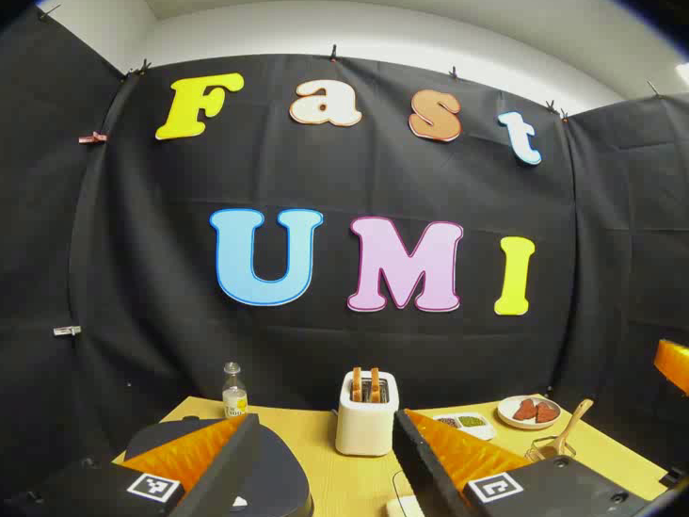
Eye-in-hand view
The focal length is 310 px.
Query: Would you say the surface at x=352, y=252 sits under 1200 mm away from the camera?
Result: yep
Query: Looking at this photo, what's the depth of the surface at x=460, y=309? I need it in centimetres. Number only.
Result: 84.9
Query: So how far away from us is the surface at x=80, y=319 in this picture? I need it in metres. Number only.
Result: 0.665
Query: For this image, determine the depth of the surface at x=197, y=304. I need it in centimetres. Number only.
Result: 78.2
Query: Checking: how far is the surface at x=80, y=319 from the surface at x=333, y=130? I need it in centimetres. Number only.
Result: 107.9
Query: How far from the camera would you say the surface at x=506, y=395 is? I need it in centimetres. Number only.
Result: 82.1
